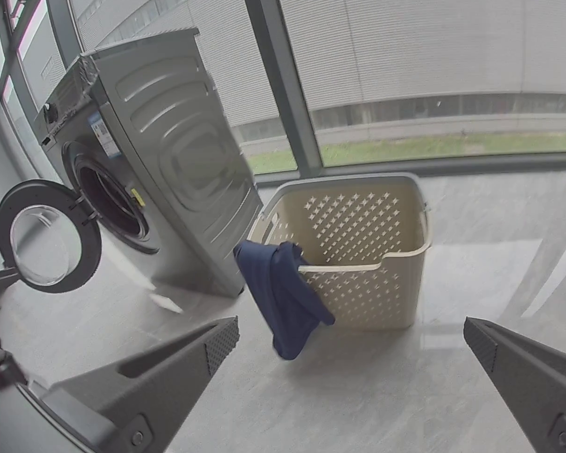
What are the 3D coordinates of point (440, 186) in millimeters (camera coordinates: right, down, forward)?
(694, -171, 918)

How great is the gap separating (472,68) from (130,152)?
47.45 inches

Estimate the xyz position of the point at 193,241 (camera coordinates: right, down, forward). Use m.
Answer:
(-0.257, 0.046, 0.705)

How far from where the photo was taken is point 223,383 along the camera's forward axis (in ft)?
2.207

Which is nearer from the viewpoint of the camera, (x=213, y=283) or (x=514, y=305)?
(x=514, y=305)

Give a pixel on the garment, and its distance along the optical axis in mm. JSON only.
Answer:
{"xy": [280, 294], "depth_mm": 481}

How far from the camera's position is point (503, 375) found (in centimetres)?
5.7

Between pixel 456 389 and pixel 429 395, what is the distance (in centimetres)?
6.5

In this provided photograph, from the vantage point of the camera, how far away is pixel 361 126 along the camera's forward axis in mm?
1025

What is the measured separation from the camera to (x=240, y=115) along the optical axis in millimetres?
1191

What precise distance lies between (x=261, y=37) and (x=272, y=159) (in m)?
0.667

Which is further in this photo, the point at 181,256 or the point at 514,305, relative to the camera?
the point at 181,256

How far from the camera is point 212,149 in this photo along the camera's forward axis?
75.1cm

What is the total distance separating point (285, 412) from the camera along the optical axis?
0.554 meters

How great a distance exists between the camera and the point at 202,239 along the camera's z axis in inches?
28.92

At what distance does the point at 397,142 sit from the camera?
3.325 ft

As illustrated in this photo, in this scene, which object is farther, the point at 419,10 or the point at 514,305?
the point at 419,10

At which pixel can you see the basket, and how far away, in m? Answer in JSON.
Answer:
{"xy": [362, 252], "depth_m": 0.741}

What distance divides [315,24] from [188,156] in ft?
2.375
